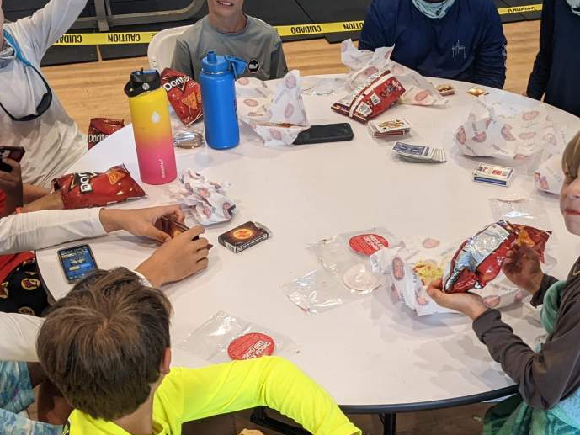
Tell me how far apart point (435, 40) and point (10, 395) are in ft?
6.42

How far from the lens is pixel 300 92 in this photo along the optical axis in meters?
2.58

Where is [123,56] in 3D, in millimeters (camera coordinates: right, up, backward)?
(-994, 969, -5372)

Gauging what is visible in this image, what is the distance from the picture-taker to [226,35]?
3208 mm

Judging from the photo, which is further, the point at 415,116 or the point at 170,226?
the point at 415,116

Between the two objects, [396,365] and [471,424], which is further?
[471,424]

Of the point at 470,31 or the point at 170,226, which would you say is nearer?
the point at 170,226

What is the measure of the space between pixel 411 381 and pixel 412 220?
591 mm

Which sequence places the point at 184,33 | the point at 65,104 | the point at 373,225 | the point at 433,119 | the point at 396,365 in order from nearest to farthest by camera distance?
1. the point at 396,365
2. the point at 373,225
3. the point at 433,119
4. the point at 184,33
5. the point at 65,104

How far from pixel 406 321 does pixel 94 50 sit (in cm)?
410

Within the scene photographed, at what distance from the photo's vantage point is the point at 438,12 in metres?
3.18

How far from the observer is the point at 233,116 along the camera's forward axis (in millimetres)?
2510

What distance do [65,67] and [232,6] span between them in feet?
7.96

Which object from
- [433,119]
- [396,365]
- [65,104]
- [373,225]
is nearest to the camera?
[396,365]

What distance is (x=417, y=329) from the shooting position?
1824 mm

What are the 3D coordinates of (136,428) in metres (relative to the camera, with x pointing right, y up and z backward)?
(-0.26, -0.37, -1.54)

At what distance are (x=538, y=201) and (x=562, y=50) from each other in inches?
40.6

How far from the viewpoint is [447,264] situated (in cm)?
195

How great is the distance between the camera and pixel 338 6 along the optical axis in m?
5.89

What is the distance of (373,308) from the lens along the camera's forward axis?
1891mm

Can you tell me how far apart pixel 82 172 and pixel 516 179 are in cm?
120

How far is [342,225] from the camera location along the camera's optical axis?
217 centimetres

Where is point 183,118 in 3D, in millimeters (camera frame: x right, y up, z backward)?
(-322, 303, -2700)
